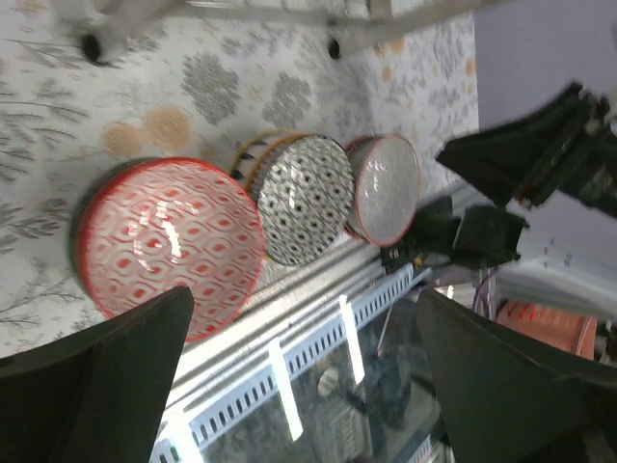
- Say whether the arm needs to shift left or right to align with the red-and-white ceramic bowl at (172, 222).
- left
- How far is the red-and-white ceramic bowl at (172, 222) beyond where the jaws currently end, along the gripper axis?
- 10.6 cm
